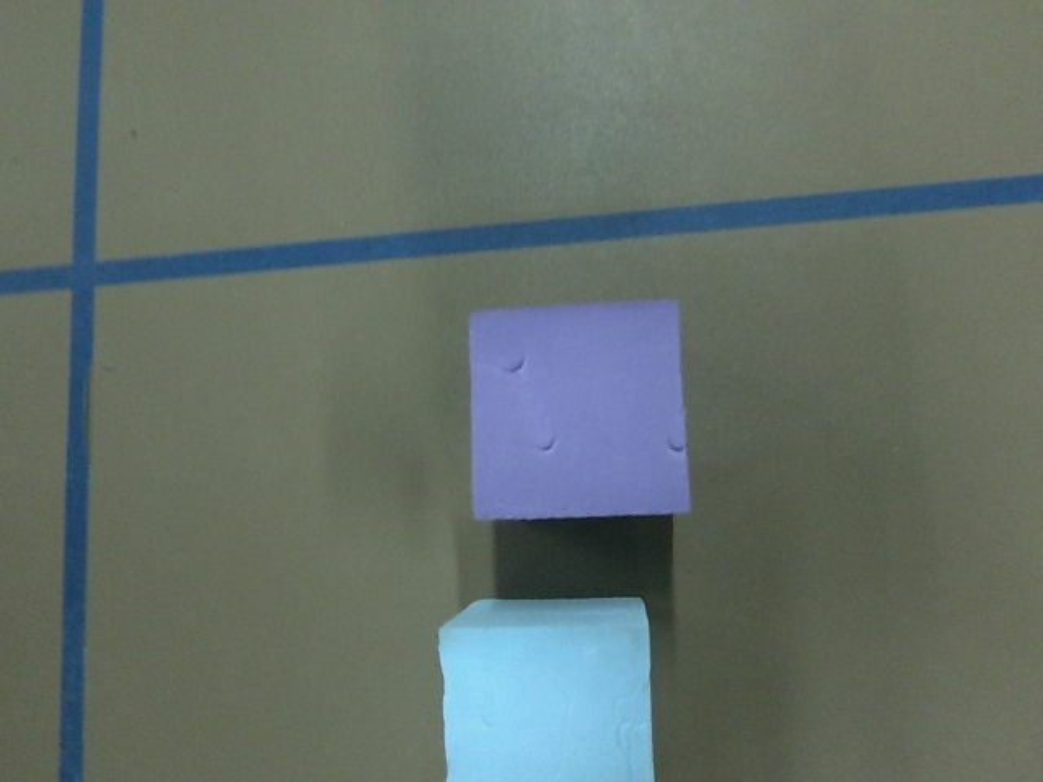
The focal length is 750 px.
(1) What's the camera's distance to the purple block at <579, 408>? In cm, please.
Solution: I'd estimate 21.3cm.
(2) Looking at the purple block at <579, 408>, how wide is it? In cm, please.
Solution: Close to 6.0cm.
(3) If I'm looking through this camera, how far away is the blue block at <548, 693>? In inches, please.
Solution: The blue block at <548, 693> sits about 8.0in away.
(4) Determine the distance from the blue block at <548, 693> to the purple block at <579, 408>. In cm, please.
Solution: Estimated: 7.8cm.
